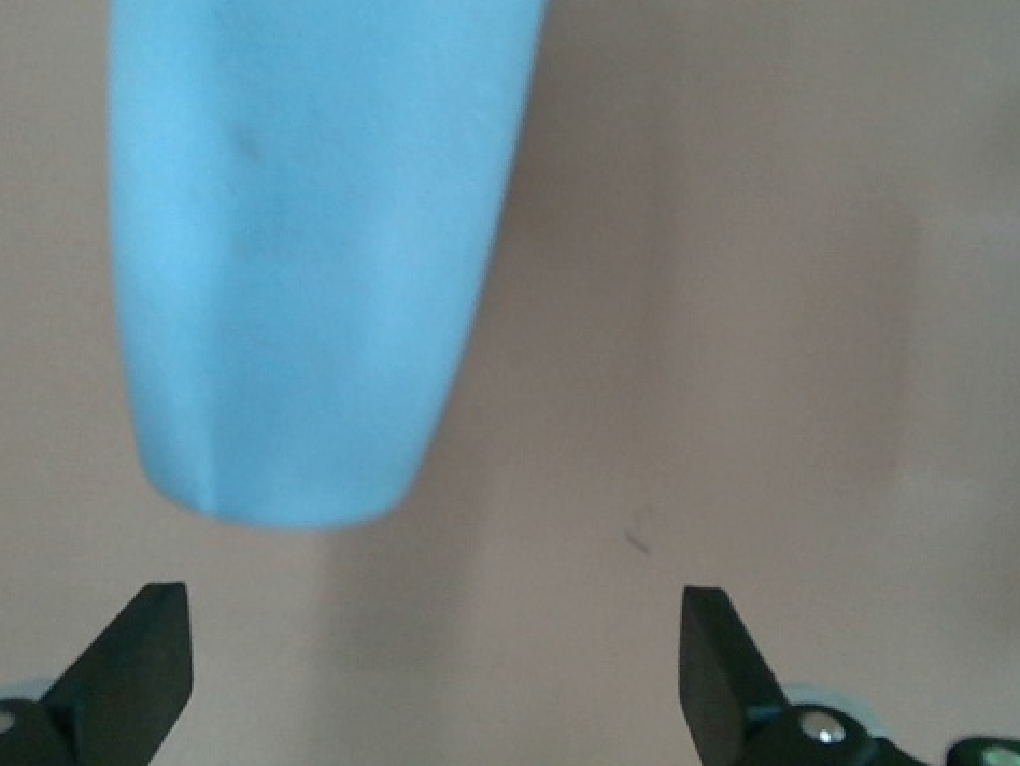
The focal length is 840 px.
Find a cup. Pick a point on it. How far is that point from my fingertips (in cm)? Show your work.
Where the fingertips would meet: at (434, 636), depth ≈ 16.4 cm
Cup: at (323, 31), depth ≈ 20.9 cm
Forward = object depth - fingertip depth = 20.9 - 16.4 = 4.5 cm
Right of the fingertips ≈ -3.1 cm
Down from the fingertips ≈ -13.5 cm
Total distance = √(forward² + right² + down²) = √(4.5² + (-3.1)² + (-13.5)²) = 14.6 cm
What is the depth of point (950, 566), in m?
0.55
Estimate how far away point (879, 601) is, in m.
0.54
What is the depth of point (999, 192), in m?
0.57
